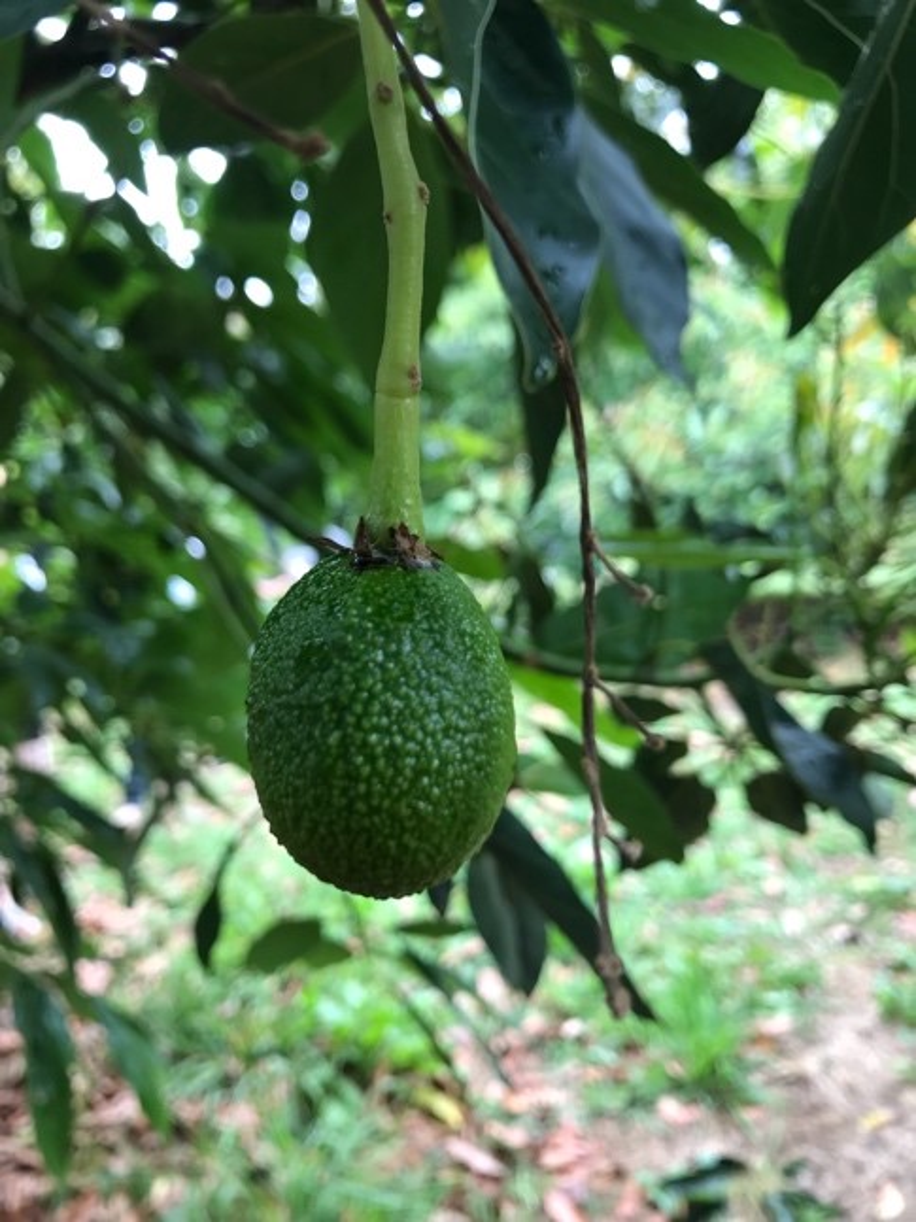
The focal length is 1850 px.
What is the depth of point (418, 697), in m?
0.437
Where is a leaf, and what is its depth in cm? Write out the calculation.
Pixel: (635, 244)
Endpoints: (582, 112), (684, 374)
Span in the image = √((684 − 582)² + (374 − 112)²) = 281 px
Real span ≈ 10.2 cm
Depth = focal length × real span ÷ span in the image = 1850 × 10.2 ÷ 281 = 67.2 cm
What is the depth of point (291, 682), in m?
0.442
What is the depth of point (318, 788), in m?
0.433
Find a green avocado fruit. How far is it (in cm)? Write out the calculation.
Pixel: (380, 724)
Endpoints: (373, 565), (388, 894)
Span in the image = √((388 − 373)² + (894 − 565)²) = 329 px
Real span ≈ 7.8 cm
Depth = focal length × real span ÷ span in the image = 1850 × 7.8 ÷ 329 = 43.9 cm
